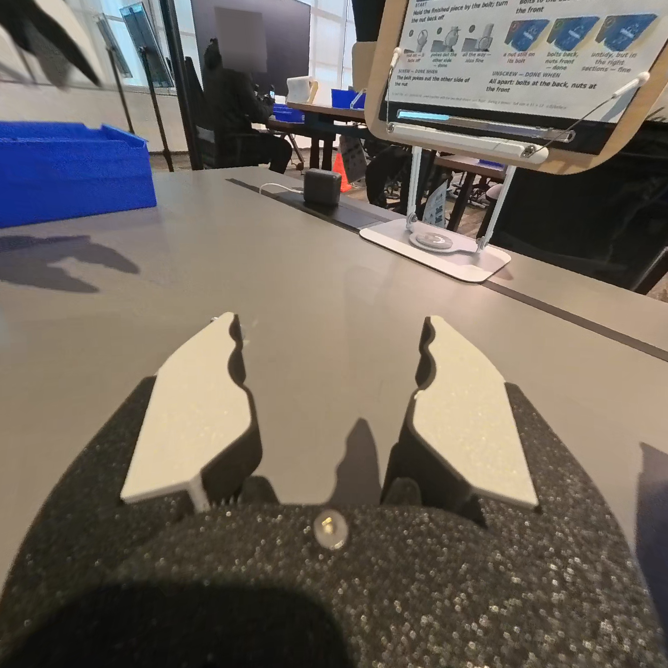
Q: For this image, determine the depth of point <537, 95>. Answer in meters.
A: roughly 0.31 m
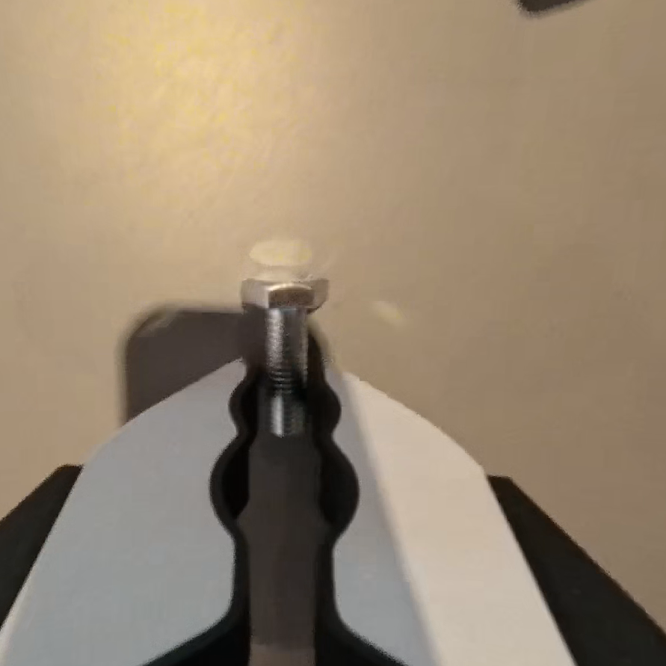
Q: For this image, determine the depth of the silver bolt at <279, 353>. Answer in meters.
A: roughly 0.13 m
